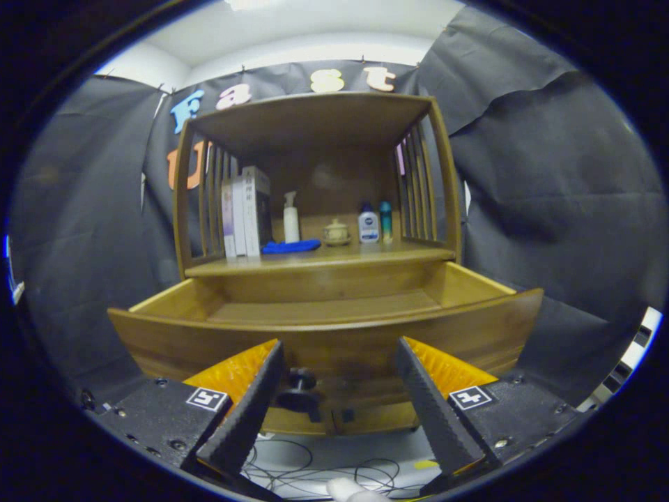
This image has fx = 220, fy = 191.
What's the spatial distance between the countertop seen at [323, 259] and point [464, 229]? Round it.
The distance separating the countertop seen at [323, 259] and point [464, 229] is roughly 88 centimeters.
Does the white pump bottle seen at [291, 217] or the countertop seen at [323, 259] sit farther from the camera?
Out of the white pump bottle seen at [291, 217] and the countertop seen at [323, 259], the one further from the camera is the white pump bottle.
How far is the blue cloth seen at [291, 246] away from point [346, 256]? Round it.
The real-world distance between the blue cloth seen at [291, 246] and point [346, 256] is approximately 20 centimeters.
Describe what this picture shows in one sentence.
A two-jawed gripper is in front of a wooden cabinet with an open drawer and a shelf holding books, bottles, a small lidded pot and a blue cloth, with dark sheeting and colorful letters behind it.
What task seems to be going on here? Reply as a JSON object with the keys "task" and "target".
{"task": "opening or closing a drawer", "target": "wooden cabinet drawer"}
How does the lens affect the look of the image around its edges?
Fisheye distortion with dark, rounded corners
